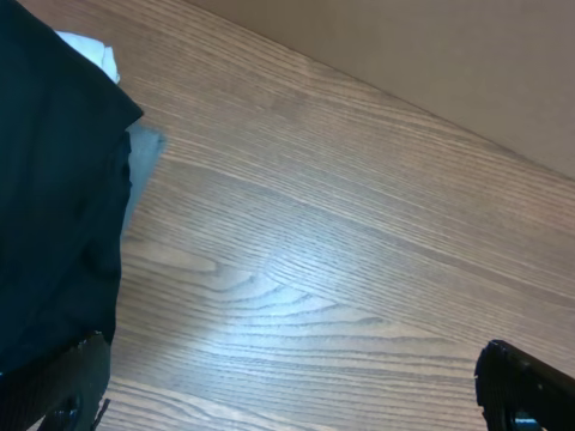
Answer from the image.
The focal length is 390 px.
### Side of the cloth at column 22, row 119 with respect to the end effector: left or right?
Left

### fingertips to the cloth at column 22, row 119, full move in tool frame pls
15.1 cm left, 2.7 cm up, 14.4 cm forward

